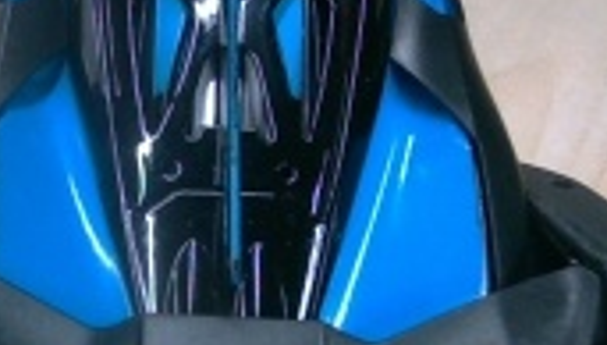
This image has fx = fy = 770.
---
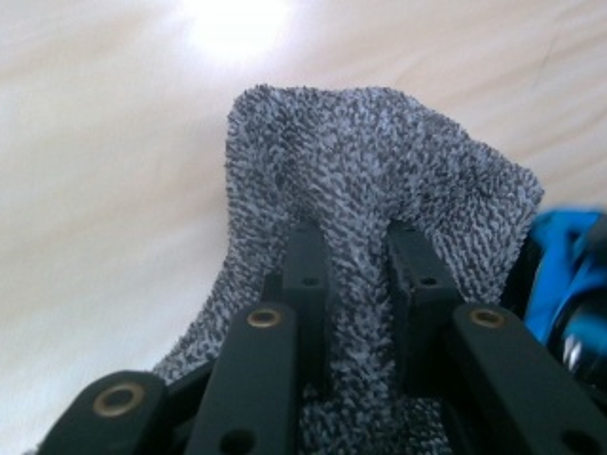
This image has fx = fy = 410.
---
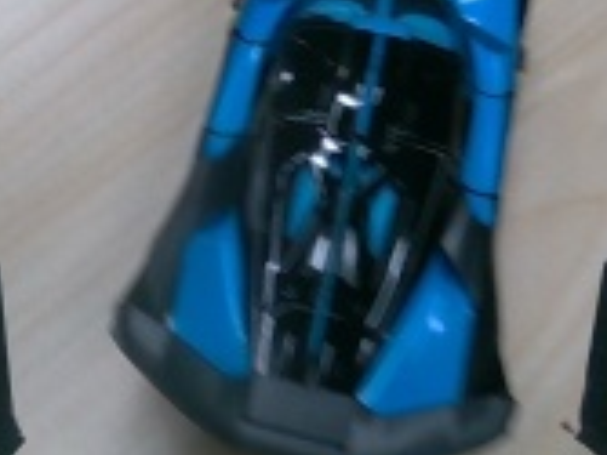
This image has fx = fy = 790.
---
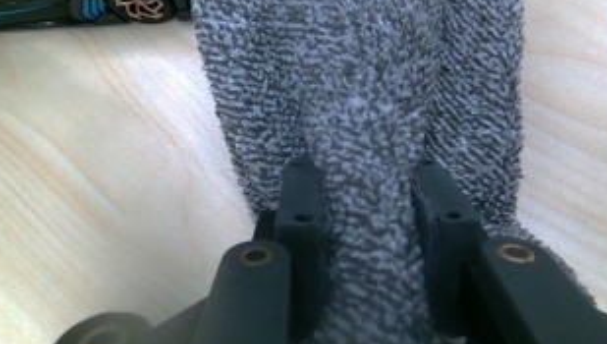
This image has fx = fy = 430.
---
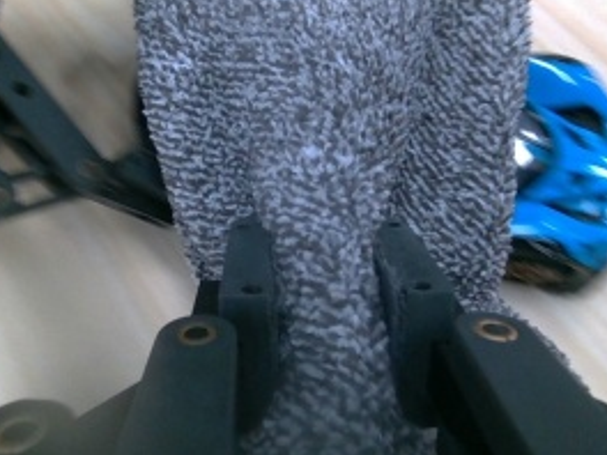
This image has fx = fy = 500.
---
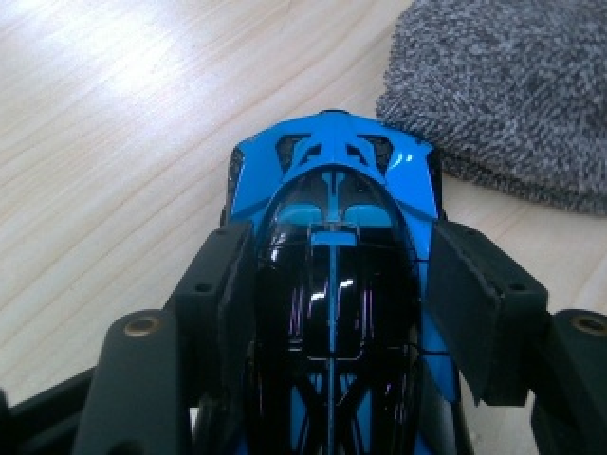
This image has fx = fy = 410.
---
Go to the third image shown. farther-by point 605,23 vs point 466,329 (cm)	8.0
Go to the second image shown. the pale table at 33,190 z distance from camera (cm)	14.2
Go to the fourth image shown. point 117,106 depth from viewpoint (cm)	15.6
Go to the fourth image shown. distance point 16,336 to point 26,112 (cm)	7.7
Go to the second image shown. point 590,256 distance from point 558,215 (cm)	2.2
